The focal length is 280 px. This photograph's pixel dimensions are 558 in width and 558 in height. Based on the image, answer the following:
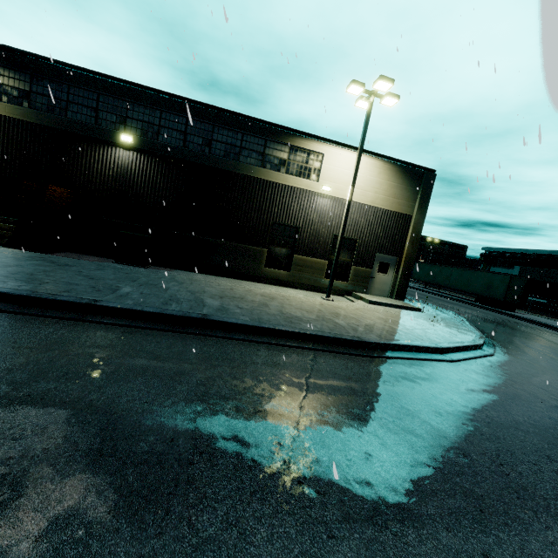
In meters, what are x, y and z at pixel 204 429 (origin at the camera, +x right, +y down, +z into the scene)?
(-0.87, 1.75, 3.25)

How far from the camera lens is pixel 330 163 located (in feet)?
48.7

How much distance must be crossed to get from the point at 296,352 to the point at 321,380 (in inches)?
47.6

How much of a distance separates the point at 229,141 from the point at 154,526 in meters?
14.8

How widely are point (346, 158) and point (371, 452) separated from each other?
575 inches

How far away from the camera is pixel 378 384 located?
5520 millimetres

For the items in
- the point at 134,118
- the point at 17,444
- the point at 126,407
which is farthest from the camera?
the point at 134,118

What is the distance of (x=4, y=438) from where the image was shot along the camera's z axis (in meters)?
2.62

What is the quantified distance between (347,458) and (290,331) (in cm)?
372

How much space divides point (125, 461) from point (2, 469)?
916 mm

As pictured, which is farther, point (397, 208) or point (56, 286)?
point (397, 208)

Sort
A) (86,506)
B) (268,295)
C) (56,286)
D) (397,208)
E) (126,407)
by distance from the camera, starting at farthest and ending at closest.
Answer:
(397,208), (268,295), (56,286), (126,407), (86,506)

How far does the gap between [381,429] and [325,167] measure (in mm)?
13557

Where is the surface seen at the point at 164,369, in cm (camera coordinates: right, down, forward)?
(-181, 142, 439)

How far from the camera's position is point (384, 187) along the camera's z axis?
15602 millimetres

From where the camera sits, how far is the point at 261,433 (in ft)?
11.1

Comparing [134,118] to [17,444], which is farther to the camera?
[134,118]

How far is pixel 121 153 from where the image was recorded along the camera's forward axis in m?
13.0

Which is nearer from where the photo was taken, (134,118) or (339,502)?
(339,502)

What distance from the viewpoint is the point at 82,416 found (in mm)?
3074

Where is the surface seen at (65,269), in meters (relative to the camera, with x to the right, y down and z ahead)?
(-6.49, -0.28, 8.50)

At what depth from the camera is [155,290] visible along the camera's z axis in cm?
810

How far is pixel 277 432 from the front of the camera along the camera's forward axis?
137 inches
